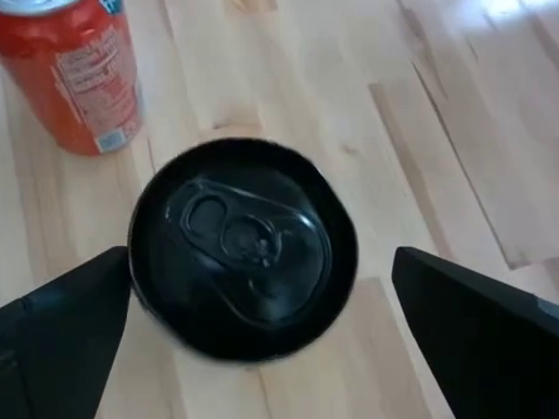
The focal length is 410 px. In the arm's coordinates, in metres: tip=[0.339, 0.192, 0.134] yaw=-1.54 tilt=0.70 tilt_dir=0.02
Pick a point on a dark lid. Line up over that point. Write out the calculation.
Dark lid: at (244, 241)
Going straight down, the gripper lands at: (274, 268)
Error right in the image ≈ -0.009 m
Error up in the image ≈ 0.004 m
Image right, in the arm's axes = (cos(yaw), sin(yaw)) = (cos(-1.54), sin(-1.54)) = (0.031, -1.000)
Image up, in the arm's axes = (-sin(yaw), cos(yaw)) = (1.000, 0.031)
Move = error right × image right + error up × image up = -0.009 × (0.031, -1.000) + 0.004 × (1.000, 0.031) = (0.004, 0.009) m
New position = tip + move = (0.339, 0.192) + (0.004, 0.009) = (0.343, 0.201) m
Length of the move = √(0.004² + 0.009²) = 0.010 m
Already lined up (within 0.02 m)? 0.010 < 0.02, so yes
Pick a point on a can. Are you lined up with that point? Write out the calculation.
Can: at (49, 19)
Going straight down, the gripper lands at: (274, 268)
Error right in the image ≈ -0.084 m
Error up in the image ≈ 0.101 m
Image right, in the arm's axes = (cos(yaw), sin(yaw)) = (cos(-1.54), sin(-1.54)) = (0.031, -1.000)
Image up, in the arm's axes = (-sin(yaw), cos(yaw)) = (1.000, 0.031)
Move = error right × image right + error up × image up = -0.084 × (0.031, -1.000) + 0.101 × (1.000, 0.031) = (0.098, 0.087) m
New position = tip + move = (0.339, 0.192) + (0.098, 0.087) = (0.437, 0.279) m
Length of the move = √(0.098² + 0.087²) = 0.131 m
Lined up (within 0.02 m)? 0.131 ≥ 0.02, so no
